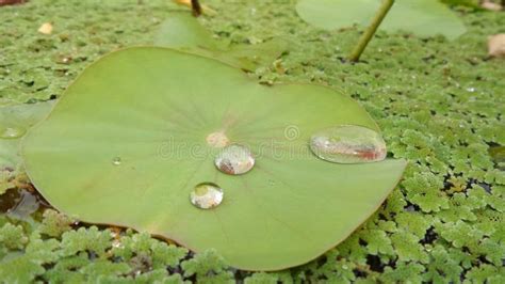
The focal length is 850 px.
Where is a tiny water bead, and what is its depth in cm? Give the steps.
Pixel: (348, 144)
Edge pixels: (310, 142), (385, 146)
Size in pixels = √((385 − 310)² + (146 − 142)²) = 75 px
Real size ≈ 2.2 cm
Distance = focal length × real size ÷ size in pixels = 850 × 2.2 ÷ 75 = 24.9 cm
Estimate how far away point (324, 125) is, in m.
0.26
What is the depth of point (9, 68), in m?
0.31
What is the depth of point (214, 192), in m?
0.23
